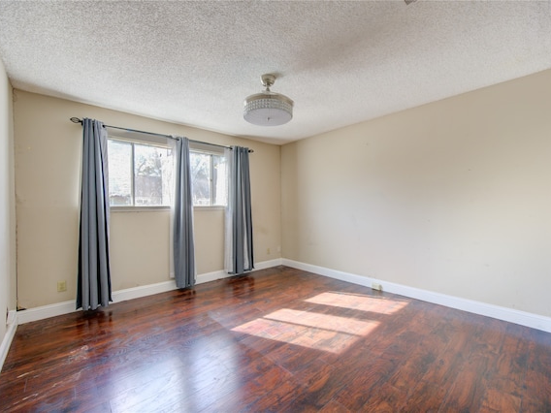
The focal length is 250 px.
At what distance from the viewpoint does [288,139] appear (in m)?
4.67

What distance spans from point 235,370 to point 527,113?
3.45 m

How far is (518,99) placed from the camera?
2412mm

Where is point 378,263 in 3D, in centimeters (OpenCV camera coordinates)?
(147, 80, 357)

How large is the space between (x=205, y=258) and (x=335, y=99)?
2.99m

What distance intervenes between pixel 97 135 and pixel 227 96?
62.8 inches

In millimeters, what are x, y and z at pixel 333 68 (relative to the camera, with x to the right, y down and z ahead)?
(519, -1230, 2249)

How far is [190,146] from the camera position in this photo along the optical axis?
3.92 metres

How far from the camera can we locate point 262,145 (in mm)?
4868

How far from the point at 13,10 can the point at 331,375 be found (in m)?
3.14

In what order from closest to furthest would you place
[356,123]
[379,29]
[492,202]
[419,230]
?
[379,29] < [492,202] < [419,230] < [356,123]

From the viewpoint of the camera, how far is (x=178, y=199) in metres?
3.68

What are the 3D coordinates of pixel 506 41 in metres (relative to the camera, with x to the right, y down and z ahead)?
(1.74, -1.24, 1.86)

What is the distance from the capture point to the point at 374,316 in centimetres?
271

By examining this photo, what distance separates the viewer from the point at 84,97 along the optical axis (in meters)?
2.89

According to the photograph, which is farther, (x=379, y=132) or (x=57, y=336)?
(x=379, y=132)

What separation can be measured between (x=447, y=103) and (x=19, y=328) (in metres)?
5.12

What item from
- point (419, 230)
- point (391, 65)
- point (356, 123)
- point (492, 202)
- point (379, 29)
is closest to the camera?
point (379, 29)

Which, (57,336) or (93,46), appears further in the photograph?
(57,336)

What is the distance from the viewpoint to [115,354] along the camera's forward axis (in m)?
2.12

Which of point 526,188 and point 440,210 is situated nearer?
point 526,188

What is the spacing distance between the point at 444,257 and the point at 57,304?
442 cm

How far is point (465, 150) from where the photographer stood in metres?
2.75
